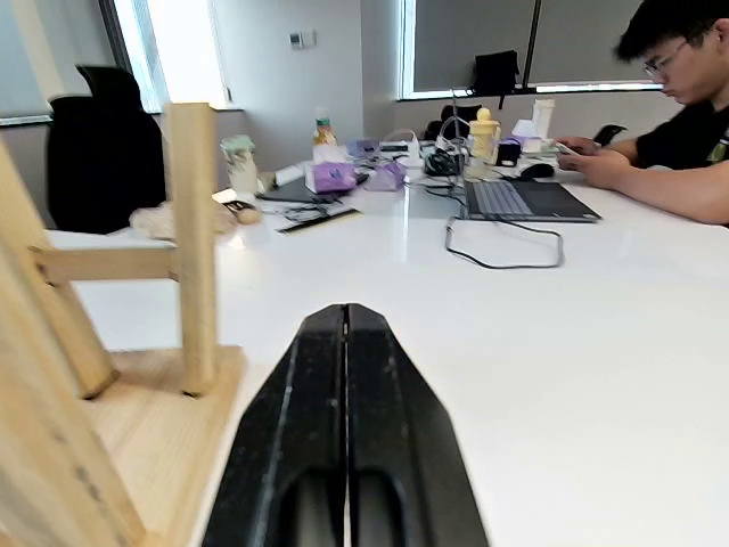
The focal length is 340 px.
Of the two, the spot at pixel (538, 317) and the spot at pixel (399, 166), which is closest to the camera? Use a full sentence.
Answer:
Weighing the spot at pixel (538, 317) against the spot at pixel (399, 166) for camera distance, the nearer is the spot at pixel (538, 317).
What's the distance to the spot at pixel (428, 185) from the camera position in millimetres? A rough figure will do. Use a full sentence.
Answer:
From the viewpoint of this photo, the spot at pixel (428, 185) is 1005 mm away.
What distance is the spot at pixel (408, 270) from the camera at in millimetres? A rough figure will do. Use a full sentence.
Answer:
The spot at pixel (408, 270) is at a depth of 526 mm.
what is distance of the spot at pixel (653, 324) to the camera
Use millimetres. A rough figure will do. Use a full sentence.
Answer:
From the viewpoint of this photo, the spot at pixel (653, 324) is 382 mm away.
Distance of the spot at pixel (506, 329) from the lens in millimetres? A rough figure will do. Use a full sentence.
Answer:
The scene depth at the spot at pixel (506, 329) is 384 mm.
